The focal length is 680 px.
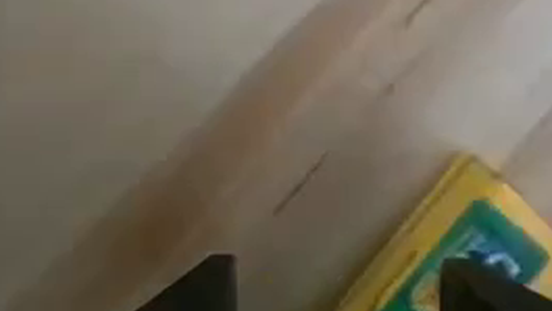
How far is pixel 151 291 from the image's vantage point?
109mm

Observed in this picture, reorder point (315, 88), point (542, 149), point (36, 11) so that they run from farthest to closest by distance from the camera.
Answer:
point (542, 149) → point (315, 88) → point (36, 11)

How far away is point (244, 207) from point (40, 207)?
1.26 inches

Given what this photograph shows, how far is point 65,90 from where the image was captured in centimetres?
8.7

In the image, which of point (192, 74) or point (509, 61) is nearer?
point (192, 74)

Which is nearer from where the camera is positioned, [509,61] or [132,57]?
[132,57]

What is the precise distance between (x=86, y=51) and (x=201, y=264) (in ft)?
0.118

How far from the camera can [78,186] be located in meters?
0.095

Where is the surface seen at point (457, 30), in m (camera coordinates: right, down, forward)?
(0.030, -0.021, 0.113)

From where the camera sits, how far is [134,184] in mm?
98

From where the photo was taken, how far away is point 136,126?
9.4 cm

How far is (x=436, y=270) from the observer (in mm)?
125

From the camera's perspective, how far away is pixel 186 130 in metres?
0.098

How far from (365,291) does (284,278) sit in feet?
0.055

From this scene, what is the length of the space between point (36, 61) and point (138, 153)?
2.0 centimetres

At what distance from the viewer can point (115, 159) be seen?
0.312ft

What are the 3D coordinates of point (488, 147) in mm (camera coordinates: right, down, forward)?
(41, -2, 130)

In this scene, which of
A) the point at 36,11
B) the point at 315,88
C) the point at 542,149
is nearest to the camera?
the point at 36,11

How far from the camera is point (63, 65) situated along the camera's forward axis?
0.282ft

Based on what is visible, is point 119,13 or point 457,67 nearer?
point 119,13

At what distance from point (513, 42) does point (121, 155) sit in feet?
0.237

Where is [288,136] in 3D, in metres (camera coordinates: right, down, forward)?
(0.002, -0.003, 0.107)
